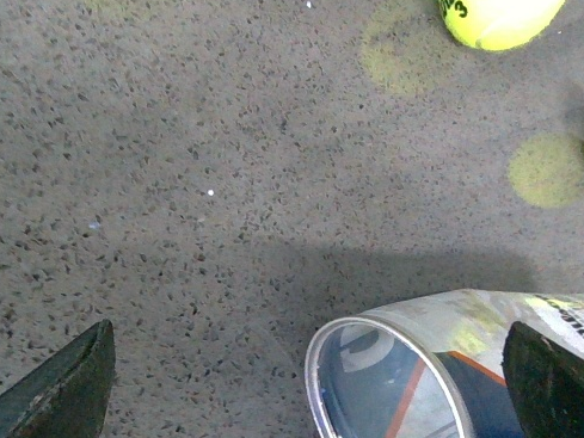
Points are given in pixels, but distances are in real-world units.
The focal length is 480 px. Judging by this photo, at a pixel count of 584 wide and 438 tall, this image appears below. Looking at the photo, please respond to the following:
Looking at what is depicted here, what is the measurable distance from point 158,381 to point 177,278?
3.5 centimetres

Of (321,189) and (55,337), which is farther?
(321,189)

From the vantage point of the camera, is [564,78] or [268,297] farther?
[564,78]

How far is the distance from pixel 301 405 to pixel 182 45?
0.149 m

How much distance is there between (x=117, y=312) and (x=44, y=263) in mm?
27

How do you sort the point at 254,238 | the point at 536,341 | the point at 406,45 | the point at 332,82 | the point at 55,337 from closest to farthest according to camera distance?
the point at 536,341, the point at 55,337, the point at 254,238, the point at 332,82, the point at 406,45

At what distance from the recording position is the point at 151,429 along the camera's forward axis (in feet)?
0.479

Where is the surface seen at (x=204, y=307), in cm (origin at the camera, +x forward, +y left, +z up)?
(16.8, 3.1, -3.2)

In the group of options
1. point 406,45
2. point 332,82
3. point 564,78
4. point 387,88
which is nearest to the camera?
point 332,82

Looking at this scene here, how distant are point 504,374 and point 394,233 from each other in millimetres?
138

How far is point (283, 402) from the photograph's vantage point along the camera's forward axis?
17.7 cm

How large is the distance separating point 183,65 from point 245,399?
0.130 m

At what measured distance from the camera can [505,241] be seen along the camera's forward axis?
304 mm

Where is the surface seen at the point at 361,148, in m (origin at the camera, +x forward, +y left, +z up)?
(0.241, -0.034, 0.035)

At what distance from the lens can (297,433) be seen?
17.7 centimetres

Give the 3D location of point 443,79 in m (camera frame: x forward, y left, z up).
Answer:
(0.304, -0.093, 0.086)

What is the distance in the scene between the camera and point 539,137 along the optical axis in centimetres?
36.5

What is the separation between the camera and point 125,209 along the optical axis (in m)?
0.159

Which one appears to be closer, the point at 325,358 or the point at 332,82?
the point at 325,358

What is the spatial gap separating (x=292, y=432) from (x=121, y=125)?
129 millimetres

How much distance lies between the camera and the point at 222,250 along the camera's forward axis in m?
0.178

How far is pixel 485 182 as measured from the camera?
0.305 meters

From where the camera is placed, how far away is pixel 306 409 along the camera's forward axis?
0.182 m
